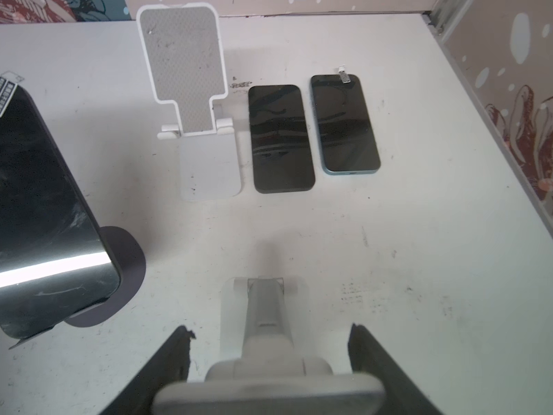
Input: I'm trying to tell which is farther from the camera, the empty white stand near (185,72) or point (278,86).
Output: Point (278,86)
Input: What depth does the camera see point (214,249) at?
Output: Approximately 23.7 cm
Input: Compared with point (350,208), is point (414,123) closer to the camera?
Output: No
